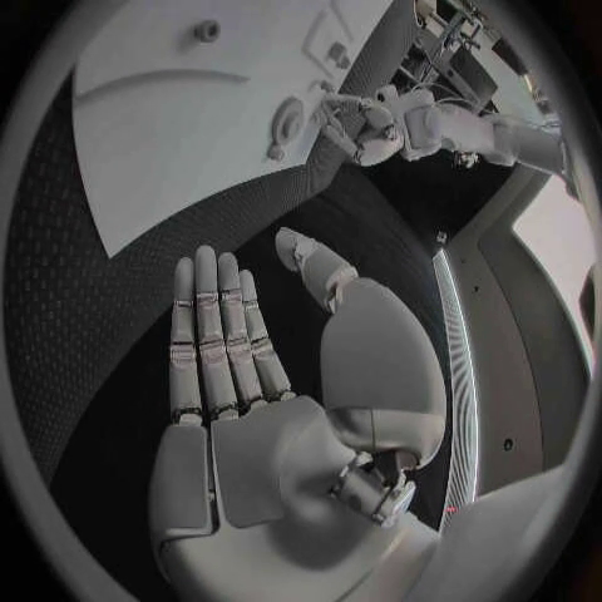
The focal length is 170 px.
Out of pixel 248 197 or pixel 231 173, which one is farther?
pixel 248 197

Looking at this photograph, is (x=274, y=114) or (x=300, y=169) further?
(x=300, y=169)

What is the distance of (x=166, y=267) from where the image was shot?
18.0 cm

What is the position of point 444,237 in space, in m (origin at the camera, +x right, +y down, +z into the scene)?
(2.343, -0.790, 1.990)

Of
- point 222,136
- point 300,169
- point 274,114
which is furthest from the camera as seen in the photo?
point 300,169

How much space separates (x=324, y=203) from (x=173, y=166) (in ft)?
4.817

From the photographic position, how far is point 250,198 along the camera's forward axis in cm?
27.1

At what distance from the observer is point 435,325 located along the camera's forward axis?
1.391 m

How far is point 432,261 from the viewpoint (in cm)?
224.2

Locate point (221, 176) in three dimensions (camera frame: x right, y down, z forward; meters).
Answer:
(-0.094, -0.123, 0.175)

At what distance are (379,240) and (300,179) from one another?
1.418 metres

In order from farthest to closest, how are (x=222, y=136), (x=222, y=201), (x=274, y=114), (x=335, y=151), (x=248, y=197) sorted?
(x=335, y=151)
(x=248, y=197)
(x=222, y=201)
(x=274, y=114)
(x=222, y=136)

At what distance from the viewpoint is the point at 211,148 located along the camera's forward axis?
0.132 m

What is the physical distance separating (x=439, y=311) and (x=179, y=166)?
2374 millimetres

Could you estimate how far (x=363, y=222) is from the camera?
61.34 inches

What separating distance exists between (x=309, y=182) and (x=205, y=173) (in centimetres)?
40.1

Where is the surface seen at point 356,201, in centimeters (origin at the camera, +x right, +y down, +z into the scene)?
(67.8, -89.6, 171.6)

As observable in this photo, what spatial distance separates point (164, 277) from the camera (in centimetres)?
18.7

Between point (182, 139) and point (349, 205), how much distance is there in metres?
1.772

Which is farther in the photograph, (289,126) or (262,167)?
(262,167)

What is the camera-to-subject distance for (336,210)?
1.460 meters

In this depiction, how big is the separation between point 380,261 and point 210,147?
1.484m

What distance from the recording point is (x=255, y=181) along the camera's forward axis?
0.815ft
